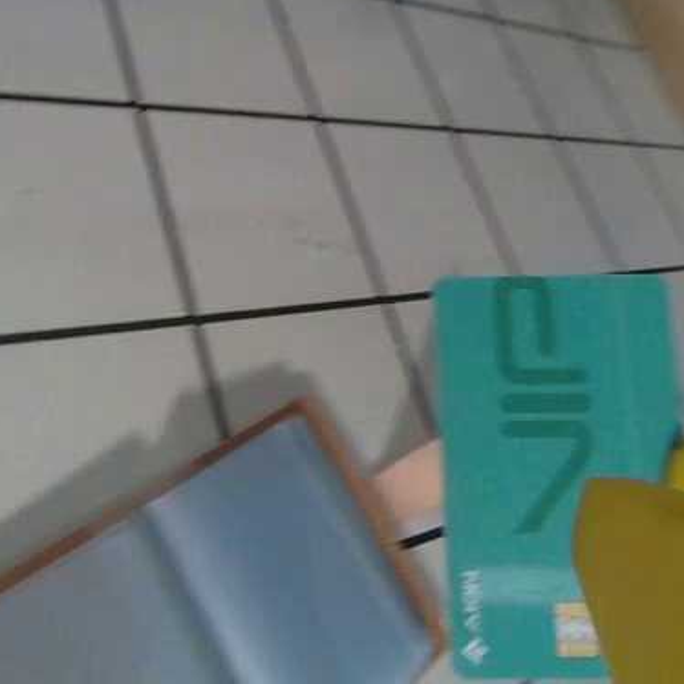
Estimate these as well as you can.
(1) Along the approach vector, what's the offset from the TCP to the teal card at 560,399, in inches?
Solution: 2.4
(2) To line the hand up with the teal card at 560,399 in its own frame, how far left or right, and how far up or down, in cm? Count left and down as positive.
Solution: -6.8, 2.9
